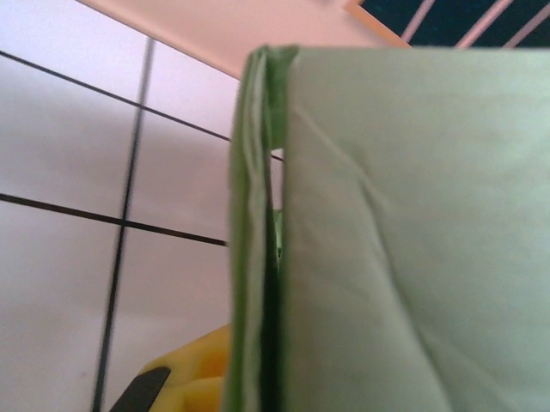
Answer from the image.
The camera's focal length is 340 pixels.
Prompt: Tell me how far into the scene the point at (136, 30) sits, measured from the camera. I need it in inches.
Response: 11.5

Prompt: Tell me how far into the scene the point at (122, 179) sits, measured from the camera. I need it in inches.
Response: 7.8

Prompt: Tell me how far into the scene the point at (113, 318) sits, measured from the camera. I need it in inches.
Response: 6.0

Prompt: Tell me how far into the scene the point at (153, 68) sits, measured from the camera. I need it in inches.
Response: 10.8

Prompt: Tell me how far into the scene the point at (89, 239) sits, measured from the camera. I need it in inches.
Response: 6.5

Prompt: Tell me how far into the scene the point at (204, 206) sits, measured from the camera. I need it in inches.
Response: 8.7

